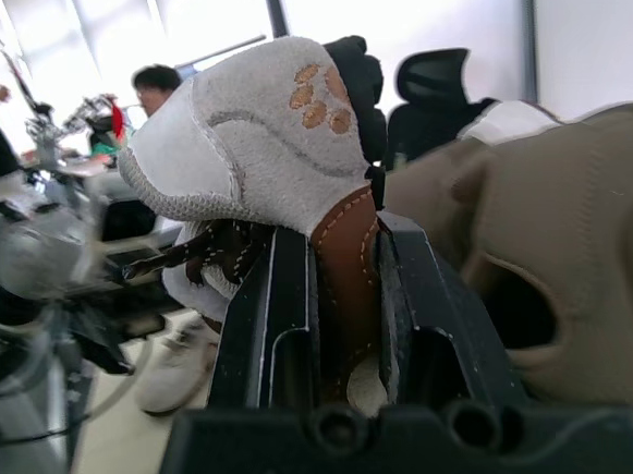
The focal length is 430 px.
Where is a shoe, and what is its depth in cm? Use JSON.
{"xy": [182, 369], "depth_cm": 49.6}
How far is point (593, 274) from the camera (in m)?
0.11
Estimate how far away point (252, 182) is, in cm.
8.5
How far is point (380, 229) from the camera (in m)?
0.09
